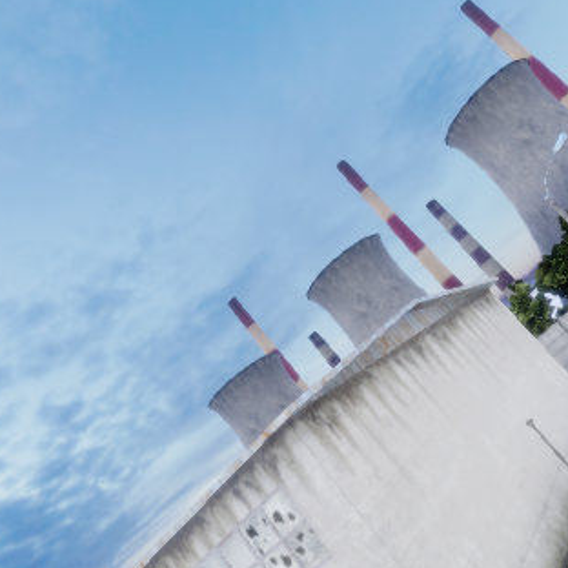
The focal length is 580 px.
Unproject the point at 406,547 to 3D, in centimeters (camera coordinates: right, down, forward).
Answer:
(296, 609, 1372)

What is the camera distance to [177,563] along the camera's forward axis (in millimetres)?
17762

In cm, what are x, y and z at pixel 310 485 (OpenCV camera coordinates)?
(76, 475, 1433)

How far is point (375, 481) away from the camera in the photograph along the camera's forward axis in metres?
14.6

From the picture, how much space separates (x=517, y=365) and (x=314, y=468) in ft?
42.1

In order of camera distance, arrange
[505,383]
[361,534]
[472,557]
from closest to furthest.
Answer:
1. [361,534]
2. [472,557]
3. [505,383]

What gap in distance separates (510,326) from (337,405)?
43.6ft

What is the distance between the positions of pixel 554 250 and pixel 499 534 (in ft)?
120

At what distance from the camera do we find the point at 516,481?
58.1 ft

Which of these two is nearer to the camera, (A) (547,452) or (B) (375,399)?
(B) (375,399)

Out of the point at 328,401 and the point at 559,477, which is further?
the point at 559,477

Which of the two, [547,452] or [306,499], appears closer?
[306,499]

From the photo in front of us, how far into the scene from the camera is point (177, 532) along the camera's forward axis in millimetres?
17393

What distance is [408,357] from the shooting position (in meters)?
19.2

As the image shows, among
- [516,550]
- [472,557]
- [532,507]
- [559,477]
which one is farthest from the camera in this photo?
[559,477]

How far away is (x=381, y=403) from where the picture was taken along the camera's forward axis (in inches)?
660

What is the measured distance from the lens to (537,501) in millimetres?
17624

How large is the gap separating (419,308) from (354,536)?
9896mm

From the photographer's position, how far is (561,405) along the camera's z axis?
23.0 meters

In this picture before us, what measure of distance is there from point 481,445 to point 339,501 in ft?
21.1

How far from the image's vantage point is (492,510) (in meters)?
16.2

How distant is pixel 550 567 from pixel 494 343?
9404 mm

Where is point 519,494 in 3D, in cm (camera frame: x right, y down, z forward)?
(730, 644, 1737)
